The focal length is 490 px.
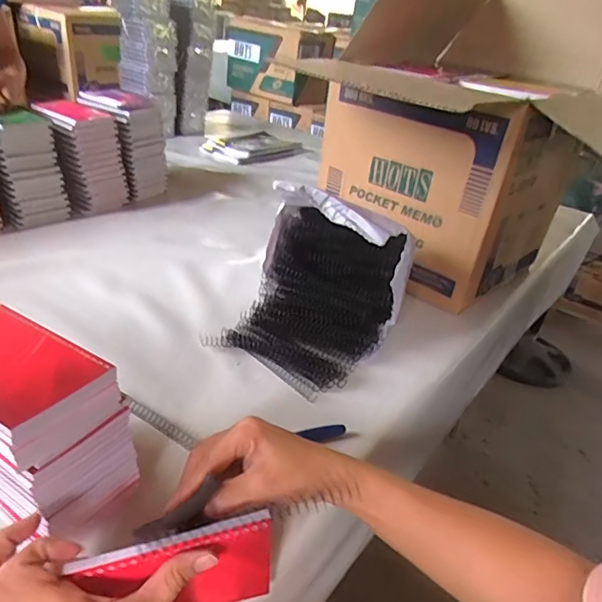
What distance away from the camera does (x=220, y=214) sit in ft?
3.105

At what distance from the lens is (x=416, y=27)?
841mm

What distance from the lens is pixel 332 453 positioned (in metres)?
0.362

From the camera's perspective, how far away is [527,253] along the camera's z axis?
79.0 cm

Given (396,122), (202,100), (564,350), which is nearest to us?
(396,122)

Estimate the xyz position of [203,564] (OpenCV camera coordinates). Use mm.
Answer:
(-60, 162, 290)

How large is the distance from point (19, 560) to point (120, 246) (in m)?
0.589

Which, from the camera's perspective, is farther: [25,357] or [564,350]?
[564,350]

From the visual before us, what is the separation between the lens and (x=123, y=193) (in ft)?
2.998

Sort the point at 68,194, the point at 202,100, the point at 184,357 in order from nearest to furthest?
the point at 184,357 < the point at 68,194 < the point at 202,100

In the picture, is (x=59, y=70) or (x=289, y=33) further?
(x=289, y=33)

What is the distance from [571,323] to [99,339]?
196.7 cm

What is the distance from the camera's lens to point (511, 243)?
28.45 inches

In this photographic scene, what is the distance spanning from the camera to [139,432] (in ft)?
1.525

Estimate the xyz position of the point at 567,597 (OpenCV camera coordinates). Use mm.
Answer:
(179, 200, 320)

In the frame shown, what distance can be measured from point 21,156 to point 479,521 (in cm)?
80.5

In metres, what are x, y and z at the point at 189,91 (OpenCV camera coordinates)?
(-0.293, -0.544, 1.320)

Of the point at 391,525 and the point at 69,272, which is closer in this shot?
the point at 391,525

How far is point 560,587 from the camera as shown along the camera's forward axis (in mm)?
323

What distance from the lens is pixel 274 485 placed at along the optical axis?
0.333 meters

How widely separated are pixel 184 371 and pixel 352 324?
210 millimetres

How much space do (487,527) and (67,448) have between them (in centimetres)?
30.5

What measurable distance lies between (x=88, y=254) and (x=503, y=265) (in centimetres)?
62.0
